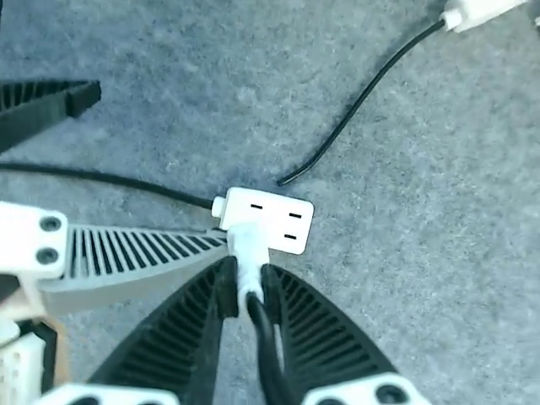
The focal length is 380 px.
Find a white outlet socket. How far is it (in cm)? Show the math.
Pixel: (274, 218)
Edges: (212, 206), (309, 229)
Size in pixels = sqrt((309 - 212)**2 + (229 - 206)**2) = 100 px
Actual size ~ 5.9 cm
Depth = focal length * actual size / size in pixels = 380 * 5.9 / 100 = 22.4 cm
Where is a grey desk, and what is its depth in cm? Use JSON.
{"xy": [422, 278], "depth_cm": 23.6}
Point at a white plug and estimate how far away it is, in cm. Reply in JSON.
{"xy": [243, 253], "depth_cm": 14.1}
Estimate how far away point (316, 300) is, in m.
0.11
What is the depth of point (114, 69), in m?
0.24
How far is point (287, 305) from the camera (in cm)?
10.6
